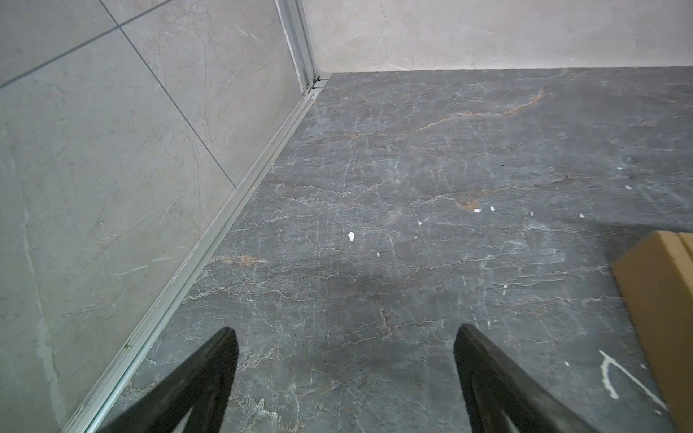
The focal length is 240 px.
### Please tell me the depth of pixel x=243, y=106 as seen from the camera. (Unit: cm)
The depth is 39.1cm.

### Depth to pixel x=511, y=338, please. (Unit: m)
Pixel x=511, y=338 sits about 0.179m away.

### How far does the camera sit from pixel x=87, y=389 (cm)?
24.8cm.

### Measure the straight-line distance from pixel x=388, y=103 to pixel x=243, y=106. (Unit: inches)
Estimated: 9.2in.

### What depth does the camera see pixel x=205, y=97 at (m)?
I'd say 0.327m.

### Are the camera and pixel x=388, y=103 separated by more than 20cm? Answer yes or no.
Yes

